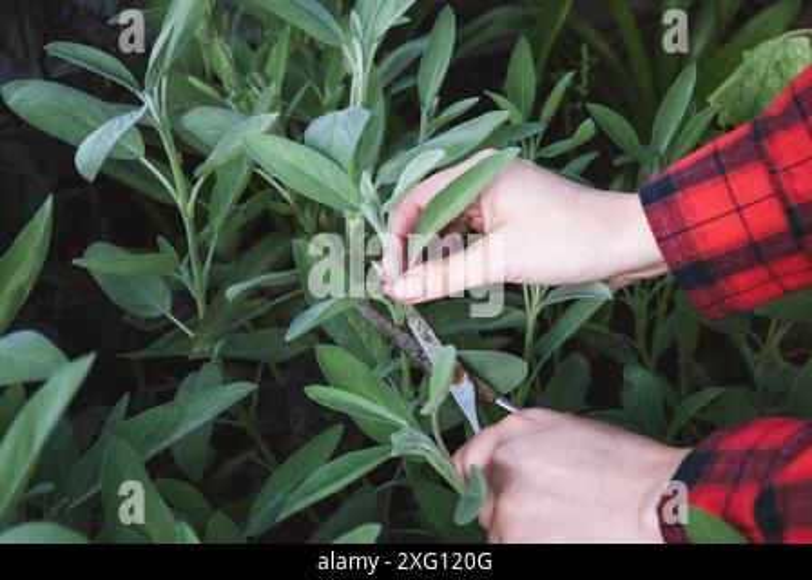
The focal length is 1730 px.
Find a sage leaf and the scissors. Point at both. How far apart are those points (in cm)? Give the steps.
Sage leaf: pixel (446, 144), depth: about 93.1 cm
Scissors: pixel (459, 377), depth: about 95.4 cm
Offset across the image: about 12.7 cm
Depth offset = 95.4 - 93.1 = 2.3 cm
Straight-line distance = sqrt(offset across the image^2 + depth offset^2) = sqrt(12.7^2 + 2.3^2) = 12.9 cm
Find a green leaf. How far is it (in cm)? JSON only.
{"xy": [154, 434], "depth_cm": 89.8}
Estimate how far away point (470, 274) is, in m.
0.974
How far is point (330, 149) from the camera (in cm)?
90.8
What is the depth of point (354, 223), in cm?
97.1
